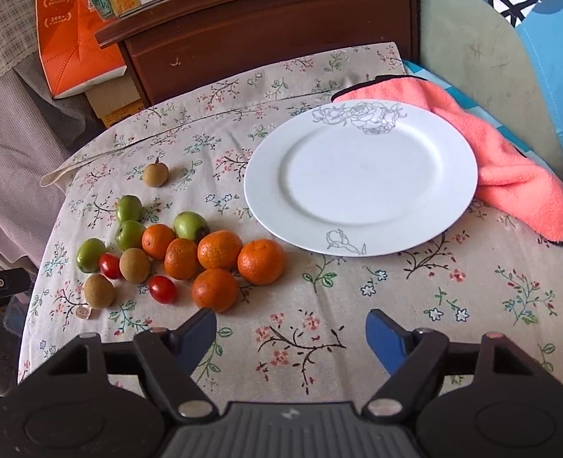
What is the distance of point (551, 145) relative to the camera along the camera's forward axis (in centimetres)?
24.6

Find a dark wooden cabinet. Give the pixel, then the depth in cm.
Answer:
(277,25), 39.0 cm

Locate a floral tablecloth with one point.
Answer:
(446,294)

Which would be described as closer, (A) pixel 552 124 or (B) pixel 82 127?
(A) pixel 552 124

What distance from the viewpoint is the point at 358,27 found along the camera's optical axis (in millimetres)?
407

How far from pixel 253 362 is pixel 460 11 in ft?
1.527

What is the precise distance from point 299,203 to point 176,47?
0.314 m

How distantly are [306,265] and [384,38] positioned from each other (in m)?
0.407

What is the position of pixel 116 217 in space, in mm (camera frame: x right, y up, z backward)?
(-164, 12, -291)

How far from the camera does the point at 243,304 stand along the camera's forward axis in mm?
215

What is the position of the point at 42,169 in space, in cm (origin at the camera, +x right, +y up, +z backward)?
(-47.0, 12.0, -49.8)

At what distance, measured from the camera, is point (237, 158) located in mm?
328

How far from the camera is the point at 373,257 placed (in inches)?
8.62

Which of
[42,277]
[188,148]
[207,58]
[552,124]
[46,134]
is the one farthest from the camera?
[46,134]

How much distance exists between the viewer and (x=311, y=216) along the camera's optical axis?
0.819ft

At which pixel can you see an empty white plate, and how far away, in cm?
(361, 177), 26.6 cm

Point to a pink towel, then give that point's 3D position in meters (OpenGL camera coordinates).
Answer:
(523, 172), at (0.192, 0.046, -0.201)

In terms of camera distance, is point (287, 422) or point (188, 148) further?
point (188, 148)

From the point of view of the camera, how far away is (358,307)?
19.7 cm

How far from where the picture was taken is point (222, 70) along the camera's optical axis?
429 mm

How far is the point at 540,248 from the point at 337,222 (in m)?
0.169
